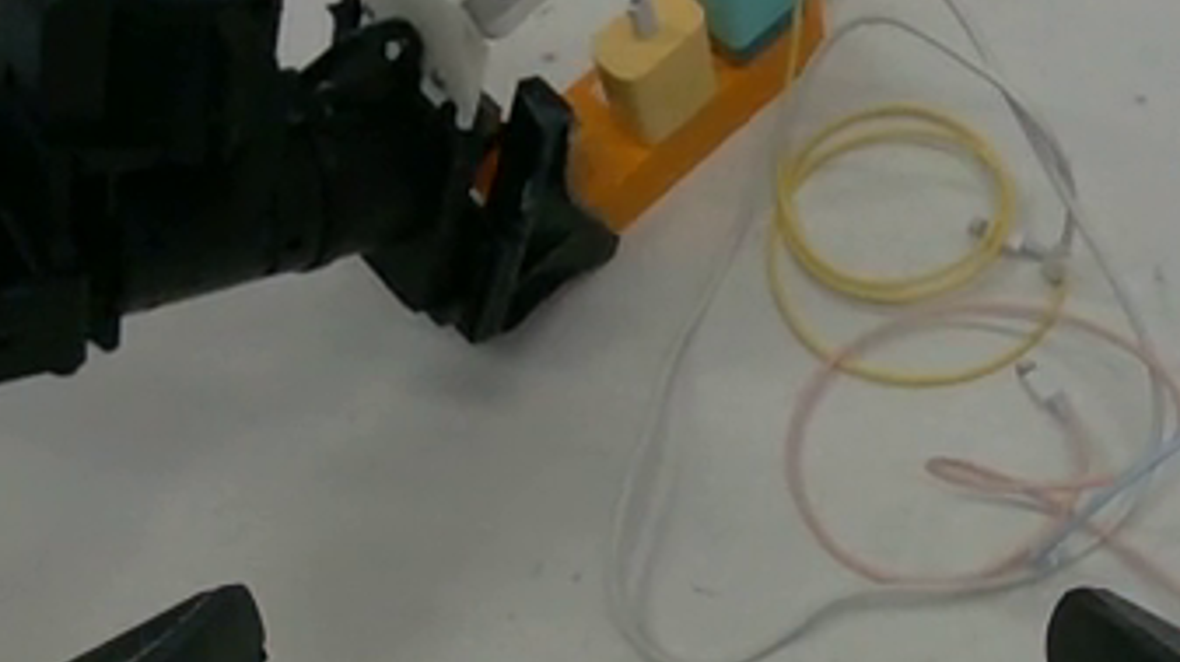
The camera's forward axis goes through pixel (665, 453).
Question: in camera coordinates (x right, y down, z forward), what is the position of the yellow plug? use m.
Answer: (-0.003, -0.140, 0.508)

